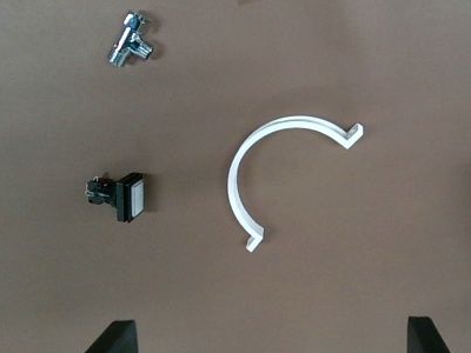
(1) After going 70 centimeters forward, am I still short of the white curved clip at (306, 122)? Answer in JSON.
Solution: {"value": false}
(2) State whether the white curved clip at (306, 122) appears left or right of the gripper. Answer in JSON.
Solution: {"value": "right"}
